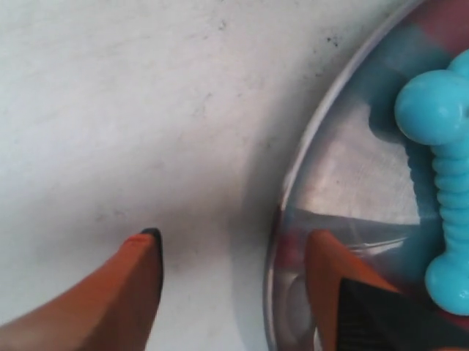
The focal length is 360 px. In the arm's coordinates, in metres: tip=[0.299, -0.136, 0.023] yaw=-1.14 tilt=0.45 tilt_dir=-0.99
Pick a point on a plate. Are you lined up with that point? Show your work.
Plate: at (359, 182)
Where the gripper would land: (208, 222)
Offset right in the image ≈ 0.071 m
Offset up in the image ≈ 0.007 m
Image right, in the arm's axes = (cos(yaw), sin(yaw)) = (cos(-1.14), sin(-1.14)) = (0.418, -0.909)
Image up, in the arm's axes = (-sin(yaw), cos(yaw)) = (0.909, 0.418)
Move = offset right × image right + offset up × image up = 0.071 × (0.418, -0.909) + 0.007 × (0.909, 0.418) = (0.036, -0.062) m
Goal = tip + move = (0.299, -0.136) + (0.036, -0.062) = (0.335, -0.198) m
Length of the move = √(0.036² + (-0.062)²) = 0.072 m
Lined up (within 0.02 m)? 0.072 ≥ 0.02, so no
